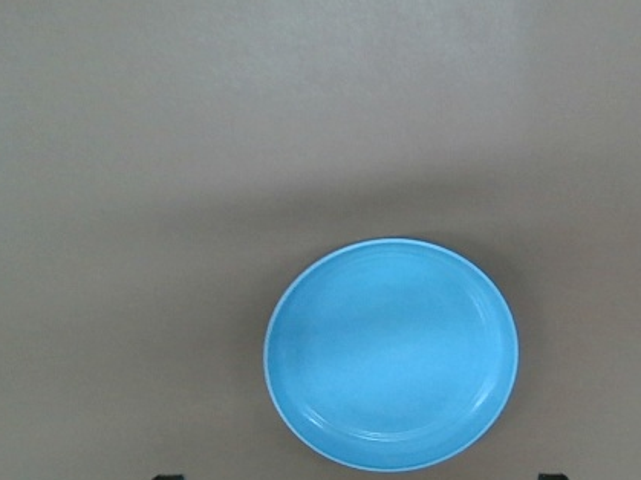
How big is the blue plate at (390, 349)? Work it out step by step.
Real size ≈ 19.8 cm
Edge pixels: (265, 355), (517, 355)
Apparent size = 517 - 265 = 252 px
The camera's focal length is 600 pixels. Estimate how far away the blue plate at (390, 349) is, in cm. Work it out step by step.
Distance = focal length × real size / apparent size = 600 × 19.8 / 252 = 47.1 cm
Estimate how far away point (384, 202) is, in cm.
45.4
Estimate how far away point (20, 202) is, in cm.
43.5
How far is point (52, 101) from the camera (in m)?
0.418
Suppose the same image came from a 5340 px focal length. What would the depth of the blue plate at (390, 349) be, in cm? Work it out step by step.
Distance = focal length × real size / apparent size = 5340 × 19.8 / 252 = 419.6 cm
